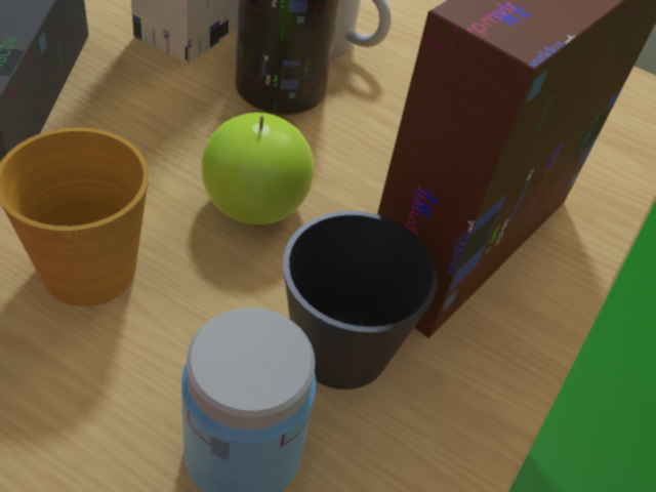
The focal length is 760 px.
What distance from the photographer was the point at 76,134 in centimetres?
44.1

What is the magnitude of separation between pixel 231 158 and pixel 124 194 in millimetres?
68

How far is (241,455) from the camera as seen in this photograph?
0.342m

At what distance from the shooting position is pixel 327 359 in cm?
41.2

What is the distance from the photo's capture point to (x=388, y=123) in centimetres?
60.9

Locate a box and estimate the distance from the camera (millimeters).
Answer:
(502, 126), 350 millimeters

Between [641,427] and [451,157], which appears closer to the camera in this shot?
[451,157]

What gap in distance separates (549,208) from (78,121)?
34.9 cm

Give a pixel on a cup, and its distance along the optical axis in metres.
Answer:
(356, 290), 0.465 metres

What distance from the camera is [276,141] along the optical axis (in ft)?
1.564

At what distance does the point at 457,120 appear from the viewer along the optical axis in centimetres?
36.6

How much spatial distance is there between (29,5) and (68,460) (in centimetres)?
32.3

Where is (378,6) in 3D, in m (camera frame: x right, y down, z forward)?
(0.041, -0.191, 0.609)

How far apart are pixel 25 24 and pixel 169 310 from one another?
0.747ft

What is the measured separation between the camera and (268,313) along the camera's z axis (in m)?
0.355

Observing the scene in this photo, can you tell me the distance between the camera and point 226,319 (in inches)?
13.76

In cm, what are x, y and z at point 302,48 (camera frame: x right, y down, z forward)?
(-1.8, -14.3, 55.1)

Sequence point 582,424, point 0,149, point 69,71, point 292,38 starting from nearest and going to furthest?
point 0,149, point 292,38, point 69,71, point 582,424

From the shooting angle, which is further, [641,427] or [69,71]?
[641,427]

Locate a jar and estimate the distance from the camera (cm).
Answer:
(246, 401), 32.3 cm
